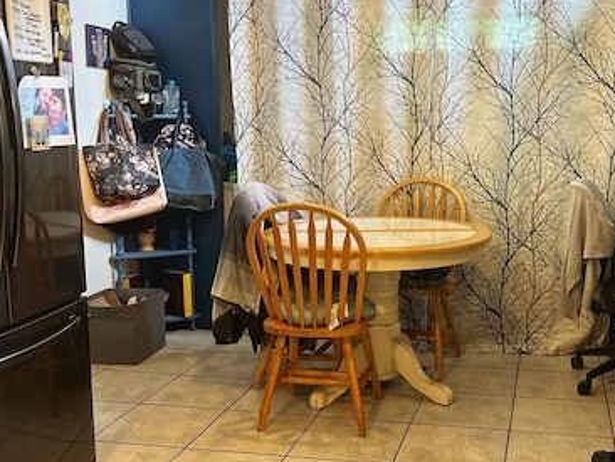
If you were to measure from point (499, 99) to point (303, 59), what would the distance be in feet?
3.39

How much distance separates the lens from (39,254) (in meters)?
2.58

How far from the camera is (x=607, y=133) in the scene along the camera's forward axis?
13.0ft

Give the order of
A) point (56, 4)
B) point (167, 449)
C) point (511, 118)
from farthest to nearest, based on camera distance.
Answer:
point (511, 118) → point (167, 449) → point (56, 4)

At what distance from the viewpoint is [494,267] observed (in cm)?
424

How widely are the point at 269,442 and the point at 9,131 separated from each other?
1.53 meters

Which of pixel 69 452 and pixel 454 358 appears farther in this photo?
pixel 454 358

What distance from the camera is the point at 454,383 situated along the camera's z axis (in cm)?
382

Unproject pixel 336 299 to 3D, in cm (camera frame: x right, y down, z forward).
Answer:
(13, 29, 354)

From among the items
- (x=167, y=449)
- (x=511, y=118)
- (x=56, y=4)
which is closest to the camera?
(x=56, y=4)

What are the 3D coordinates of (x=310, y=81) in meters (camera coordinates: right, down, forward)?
(0.02, -0.77, 4.35)

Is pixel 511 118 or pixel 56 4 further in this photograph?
pixel 511 118

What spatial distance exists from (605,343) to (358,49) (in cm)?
194

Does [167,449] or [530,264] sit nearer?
[167,449]

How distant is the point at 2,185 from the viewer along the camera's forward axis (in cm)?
235

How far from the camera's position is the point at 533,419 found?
3.35 metres

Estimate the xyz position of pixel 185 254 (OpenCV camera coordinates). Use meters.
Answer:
(-0.67, 0.13, 4.75)

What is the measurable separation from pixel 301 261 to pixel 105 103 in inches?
70.1

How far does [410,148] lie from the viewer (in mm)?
4257

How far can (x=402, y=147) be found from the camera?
4261mm

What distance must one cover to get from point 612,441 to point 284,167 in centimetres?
218

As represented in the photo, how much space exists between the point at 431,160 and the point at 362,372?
1.19 m

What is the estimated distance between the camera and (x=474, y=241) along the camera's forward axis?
3331mm
